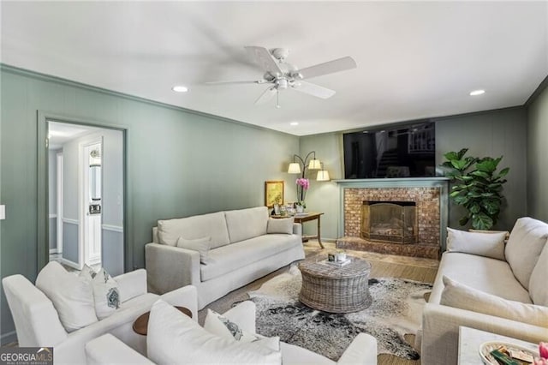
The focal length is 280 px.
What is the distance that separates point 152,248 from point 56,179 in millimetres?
3746

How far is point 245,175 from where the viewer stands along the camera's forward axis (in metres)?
5.30

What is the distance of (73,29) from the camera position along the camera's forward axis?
2.02 meters

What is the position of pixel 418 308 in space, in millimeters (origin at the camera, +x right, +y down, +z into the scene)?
(1533, 1333, 2986)

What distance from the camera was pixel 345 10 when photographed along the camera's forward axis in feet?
6.04

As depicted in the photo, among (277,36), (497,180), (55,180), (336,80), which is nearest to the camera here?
(277,36)

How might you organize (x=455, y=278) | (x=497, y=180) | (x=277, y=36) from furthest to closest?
(x=497, y=180) → (x=455, y=278) → (x=277, y=36)

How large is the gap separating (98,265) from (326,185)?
15.7 feet

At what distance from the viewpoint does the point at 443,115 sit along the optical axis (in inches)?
192

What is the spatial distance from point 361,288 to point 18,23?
3.68 m

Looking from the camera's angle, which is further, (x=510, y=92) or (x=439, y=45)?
(x=510, y=92)

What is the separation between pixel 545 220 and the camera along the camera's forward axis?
3.36 meters

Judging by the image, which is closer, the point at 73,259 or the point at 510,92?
the point at 510,92

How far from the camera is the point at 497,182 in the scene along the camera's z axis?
14.2 feet

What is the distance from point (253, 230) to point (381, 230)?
2.72m

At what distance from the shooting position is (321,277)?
2.91 meters

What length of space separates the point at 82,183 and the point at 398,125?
18.7 ft

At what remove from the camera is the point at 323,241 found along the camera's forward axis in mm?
6477

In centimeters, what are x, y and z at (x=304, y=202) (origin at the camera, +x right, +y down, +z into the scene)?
(73, 49, 678)

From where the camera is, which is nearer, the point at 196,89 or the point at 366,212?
the point at 196,89

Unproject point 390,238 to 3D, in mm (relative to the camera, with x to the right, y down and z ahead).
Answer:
(2281, 1103, 5527)

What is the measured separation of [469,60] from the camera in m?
2.61

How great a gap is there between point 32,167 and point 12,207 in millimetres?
410
